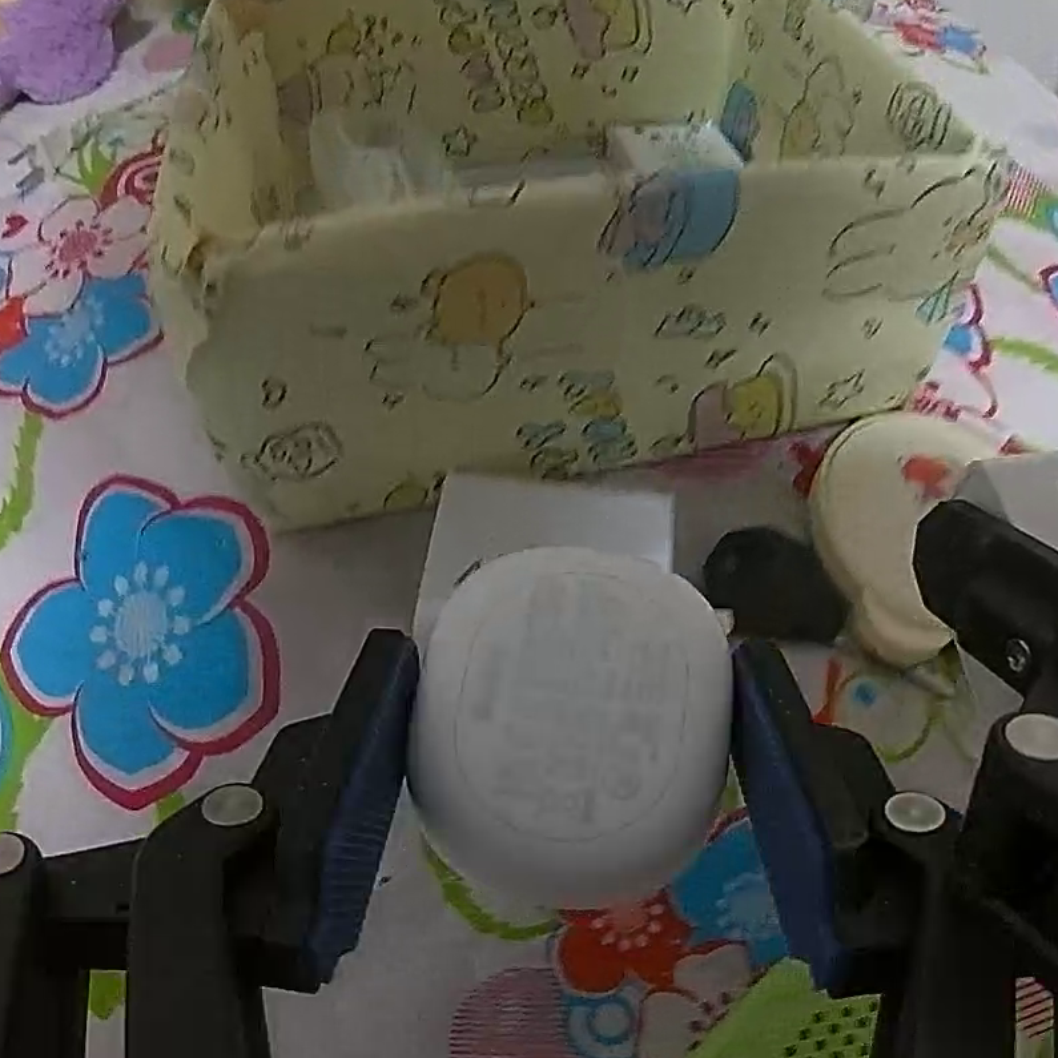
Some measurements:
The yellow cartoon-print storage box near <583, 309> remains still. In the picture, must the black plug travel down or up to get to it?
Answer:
up
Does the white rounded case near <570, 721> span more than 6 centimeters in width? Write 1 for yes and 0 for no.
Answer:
0
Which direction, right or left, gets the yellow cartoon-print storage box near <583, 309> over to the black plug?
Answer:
right
